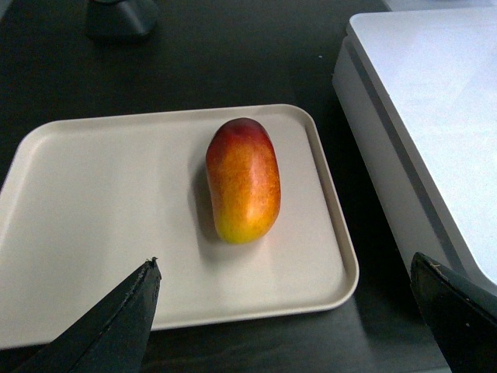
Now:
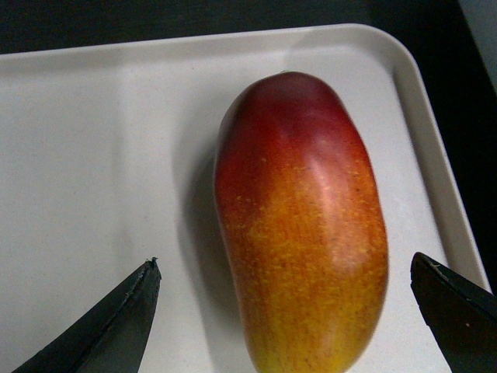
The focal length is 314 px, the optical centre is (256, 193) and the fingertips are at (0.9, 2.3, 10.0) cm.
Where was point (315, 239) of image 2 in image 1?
[242, 168]
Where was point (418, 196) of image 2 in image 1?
[315, 183]
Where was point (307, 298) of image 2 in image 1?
[237, 189]
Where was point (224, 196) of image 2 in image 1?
[208, 160]
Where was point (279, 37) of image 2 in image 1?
[245, 110]
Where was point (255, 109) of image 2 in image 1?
[224, 129]
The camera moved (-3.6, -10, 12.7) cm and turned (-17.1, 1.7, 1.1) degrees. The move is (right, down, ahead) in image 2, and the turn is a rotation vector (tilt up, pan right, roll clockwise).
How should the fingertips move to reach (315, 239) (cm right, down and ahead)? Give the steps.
Same point in image 1: (242, 168)
Lens distortion: small
Without the rotation = (242, 168) rotated by (17.1, -1.7, -1.1) degrees = (230, 69)
Disparity in y = 69 - 239 = -170 px
Pixels from centre = 69 - 193 = -124 px
Depth = (focal length * move down - pixels from centre * move ahead) / disparity = (314 * (-10) - (-124) * 12.7) / (-170) = (-3140 - (-1574.8)) / (-170) = -1565.2 / (-170) = 9.2 cm
Right of the camera = (x - centre x) * depth / focal length = (315 - 256) * 9.2 / 314 = 1.7 cm
Down from the camera = (y - centre y) * depth / focal length = (239 - 193) * 9.2 / 314 = 1.3 cm
From the fingertips = (right, down, depth) - fingertips = (1.7, 1.3, 9.2) - (0.9, 2.3, 10.0) = (0.8, -1.0, -0.8) cm
Would the fingertips close on that exact spot? maybe
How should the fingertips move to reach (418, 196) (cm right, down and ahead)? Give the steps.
Same point in image 1: (315, 183)
Lens distortion: small
Without the rotation = (315, 183) rotated by (17.1, -1.7, -1.1) degrees = (307, 85)
Disparity in x = 307 - 418 = -111 px
Pixels from centre = 307 - 256 = 51 px
Depth = (focal length * move right - pixels from centre * move ahead) / disparity = (314 * (-3.6) - 51 * 12.7) / (-111) = (-1130.4 - 647.7) / (-111) = -1778.1 / (-111) = 16.0 cm
Right of the camera = (x - centre x) * depth / focal length = (418 - 256) * 16.0 / 314 = 8.3 cm
Down from the camera = (y - centre y) * depth / focal length = (196 - 193) * 16.0 / 314 = 0.2 cm
From the fingertips = (right, down, depth) - fingertips = (8.3, 0.2, 16.0) - (0.9, 2.3, 10.0) = (7.4, -2.1, 6.0) cm
Would the fingertips close on that exact spot? no
